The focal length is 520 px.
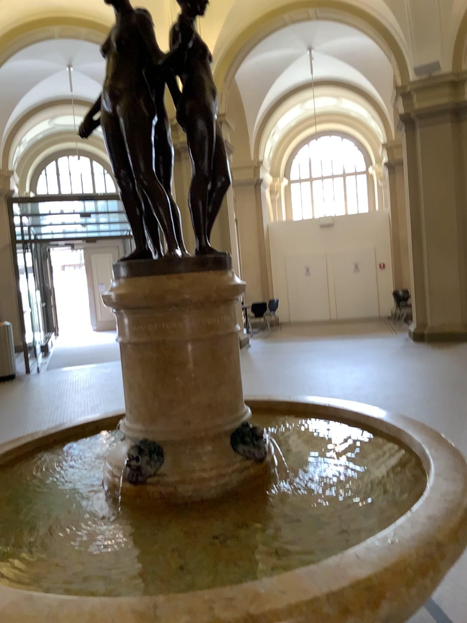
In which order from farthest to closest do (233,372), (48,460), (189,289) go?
(48,460) → (233,372) → (189,289)

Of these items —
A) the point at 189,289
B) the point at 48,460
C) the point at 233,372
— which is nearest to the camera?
the point at 189,289

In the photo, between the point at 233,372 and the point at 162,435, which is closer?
the point at 162,435

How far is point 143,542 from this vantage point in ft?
5.15

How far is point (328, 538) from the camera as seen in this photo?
5.12ft

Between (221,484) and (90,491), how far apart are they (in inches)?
19.4

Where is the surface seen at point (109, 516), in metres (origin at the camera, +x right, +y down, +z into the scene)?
(-0.41, 0.67, 1.69)

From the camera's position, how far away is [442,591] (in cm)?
220

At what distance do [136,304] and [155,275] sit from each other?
12 centimetres

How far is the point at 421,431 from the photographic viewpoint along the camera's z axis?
200 cm

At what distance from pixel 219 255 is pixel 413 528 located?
1.05m

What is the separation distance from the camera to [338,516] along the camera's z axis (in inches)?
66.5

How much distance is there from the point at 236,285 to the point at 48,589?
3.56 feet

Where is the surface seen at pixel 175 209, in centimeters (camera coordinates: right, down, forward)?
(-21, -35, 182)

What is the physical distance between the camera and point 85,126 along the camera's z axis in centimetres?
198

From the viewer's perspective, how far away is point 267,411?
2627 millimetres

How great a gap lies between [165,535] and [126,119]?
1360 mm

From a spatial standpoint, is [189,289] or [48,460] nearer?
[189,289]

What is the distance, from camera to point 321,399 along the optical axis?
264cm

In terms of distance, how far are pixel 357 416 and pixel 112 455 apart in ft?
3.76

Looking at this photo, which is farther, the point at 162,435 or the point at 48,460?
the point at 48,460

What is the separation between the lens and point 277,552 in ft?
5.05

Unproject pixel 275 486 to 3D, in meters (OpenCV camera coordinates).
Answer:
(0.15, 0.65, 1.90)
